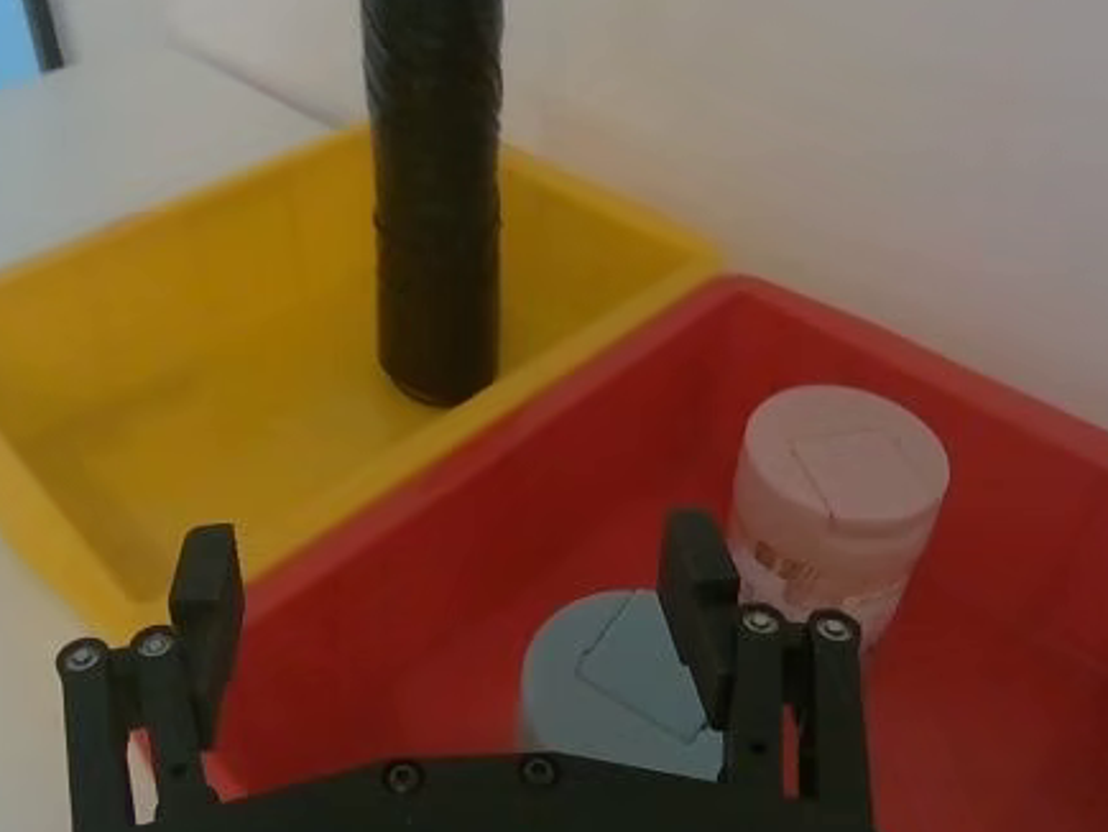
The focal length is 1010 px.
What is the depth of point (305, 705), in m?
0.261
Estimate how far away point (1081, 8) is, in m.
0.278
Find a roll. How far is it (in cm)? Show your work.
Pixel: (437, 182)
Endpoints: (374, 177), (499, 177)
Apparent span = 499 - 374 = 125 px
Actual span ≈ 4.1 cm
Depth = focal length × actual span / apparent span = 1010 × 4.1 / 125 = 33.1 cm
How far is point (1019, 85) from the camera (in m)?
0.299
